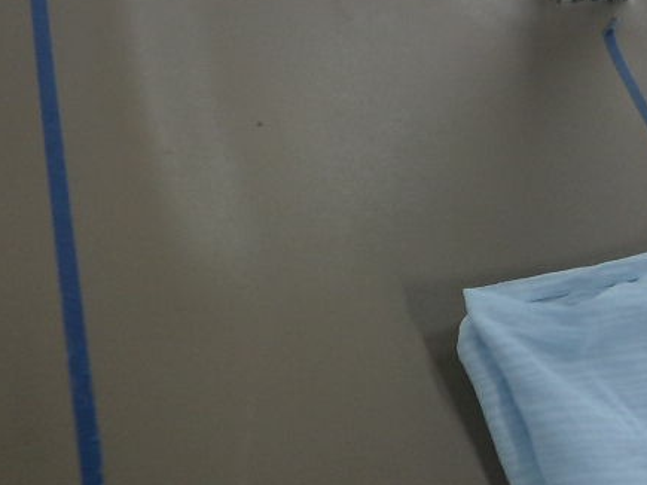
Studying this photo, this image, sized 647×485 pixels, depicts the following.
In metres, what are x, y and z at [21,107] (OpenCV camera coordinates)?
(-0.173, -0.077, 0.386)

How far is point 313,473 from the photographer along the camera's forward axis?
1.088 ft

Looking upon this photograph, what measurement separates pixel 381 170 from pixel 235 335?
14.0 centimetres

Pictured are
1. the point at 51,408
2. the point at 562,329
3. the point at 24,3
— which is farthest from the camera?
the point at 24,3

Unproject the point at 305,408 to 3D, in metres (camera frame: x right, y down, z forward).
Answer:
(-0.009, 0.082, 0.345)

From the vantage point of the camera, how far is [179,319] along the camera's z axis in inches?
13.81

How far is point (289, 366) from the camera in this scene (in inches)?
13.90

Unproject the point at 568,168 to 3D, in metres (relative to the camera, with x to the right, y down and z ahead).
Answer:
(0.158, -0.048, 0.457)

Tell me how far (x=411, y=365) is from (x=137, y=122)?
0.208 metres

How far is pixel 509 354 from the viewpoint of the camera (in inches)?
14.47

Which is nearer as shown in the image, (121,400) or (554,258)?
(121,400)

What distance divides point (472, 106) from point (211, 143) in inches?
6.98

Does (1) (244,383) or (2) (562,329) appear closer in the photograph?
(1) (244,383)

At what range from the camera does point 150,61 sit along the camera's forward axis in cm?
42.2

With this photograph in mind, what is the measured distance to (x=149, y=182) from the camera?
1.257 feet

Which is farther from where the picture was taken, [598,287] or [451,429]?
[598,287]

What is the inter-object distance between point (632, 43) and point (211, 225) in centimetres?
35.7

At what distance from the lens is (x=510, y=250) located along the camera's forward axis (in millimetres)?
418

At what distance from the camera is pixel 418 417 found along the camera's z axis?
0.357m

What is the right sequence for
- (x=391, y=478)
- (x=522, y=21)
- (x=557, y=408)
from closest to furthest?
(x=391, y=478) < (x=557, y=408) < (x=522, y=21)

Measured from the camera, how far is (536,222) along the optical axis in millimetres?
432

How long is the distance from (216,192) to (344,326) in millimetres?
104

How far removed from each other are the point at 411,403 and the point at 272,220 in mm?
124
